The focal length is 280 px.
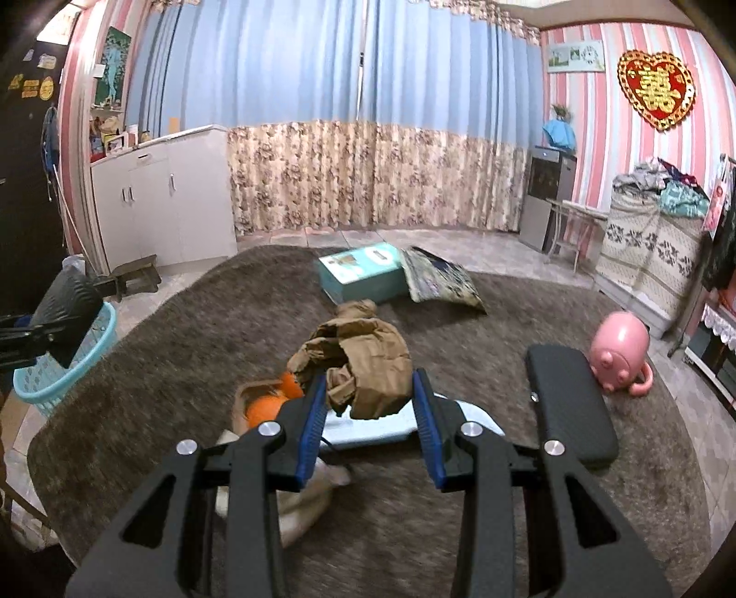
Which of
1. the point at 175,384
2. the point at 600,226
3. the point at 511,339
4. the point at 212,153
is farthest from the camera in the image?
the point at 600,226

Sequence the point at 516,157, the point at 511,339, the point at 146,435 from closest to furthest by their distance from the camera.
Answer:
the point at 146,435 < the point at 511,339 < the point at 516,157

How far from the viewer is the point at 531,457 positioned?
6.3 centimetres

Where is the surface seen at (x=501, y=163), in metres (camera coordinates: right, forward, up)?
(1.287, 2.294, 1.346)

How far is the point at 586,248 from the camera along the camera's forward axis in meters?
1.905

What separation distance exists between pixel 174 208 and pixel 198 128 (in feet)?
1.696

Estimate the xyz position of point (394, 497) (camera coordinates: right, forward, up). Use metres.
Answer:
(0.018, 0.157, -0.130)

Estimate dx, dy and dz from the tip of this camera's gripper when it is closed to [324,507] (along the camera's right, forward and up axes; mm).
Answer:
(-29, 18, -95)

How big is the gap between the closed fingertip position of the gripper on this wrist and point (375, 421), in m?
0.078

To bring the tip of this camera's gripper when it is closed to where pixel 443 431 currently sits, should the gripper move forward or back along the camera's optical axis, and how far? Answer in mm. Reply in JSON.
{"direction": "back", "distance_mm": 53}

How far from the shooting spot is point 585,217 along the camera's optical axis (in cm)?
180.9

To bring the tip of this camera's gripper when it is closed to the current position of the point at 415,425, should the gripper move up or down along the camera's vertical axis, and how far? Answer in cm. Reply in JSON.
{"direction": "down", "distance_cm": 4.7}

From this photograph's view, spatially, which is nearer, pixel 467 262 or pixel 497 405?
pixel 497 405

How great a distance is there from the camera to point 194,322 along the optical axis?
0.311 m

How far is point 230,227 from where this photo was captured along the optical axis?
173.2 cm

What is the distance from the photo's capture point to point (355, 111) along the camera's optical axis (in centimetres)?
188.0

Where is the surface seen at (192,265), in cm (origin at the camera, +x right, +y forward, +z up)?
(-115.7, 160.5, 25.0)

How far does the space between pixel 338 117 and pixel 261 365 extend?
2.219 m

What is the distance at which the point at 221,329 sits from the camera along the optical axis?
30.6 centimetres

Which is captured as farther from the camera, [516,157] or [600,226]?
[516,157]

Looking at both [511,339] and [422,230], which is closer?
[511,339]

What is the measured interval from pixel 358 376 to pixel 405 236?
7.691 ft

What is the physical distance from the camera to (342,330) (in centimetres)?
12.2

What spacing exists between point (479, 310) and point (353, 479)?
26.9 cm

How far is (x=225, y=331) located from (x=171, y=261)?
170.4 centimetres

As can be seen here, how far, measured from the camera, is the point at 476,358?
0.285 metres

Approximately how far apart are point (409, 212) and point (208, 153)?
1747 mm
